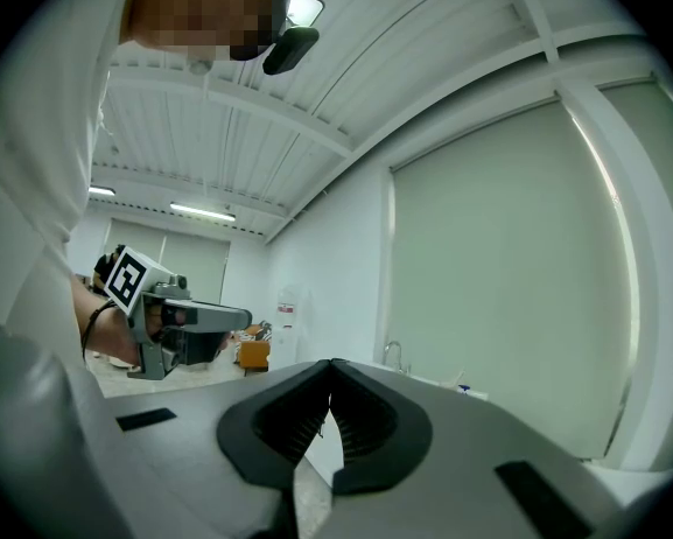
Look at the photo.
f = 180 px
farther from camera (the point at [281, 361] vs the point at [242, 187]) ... the point at [242, 187]
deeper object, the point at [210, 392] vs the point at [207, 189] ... the point at [207, 189]
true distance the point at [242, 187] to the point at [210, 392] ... 11.1 ft
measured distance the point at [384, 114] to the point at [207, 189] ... 9.6 ft
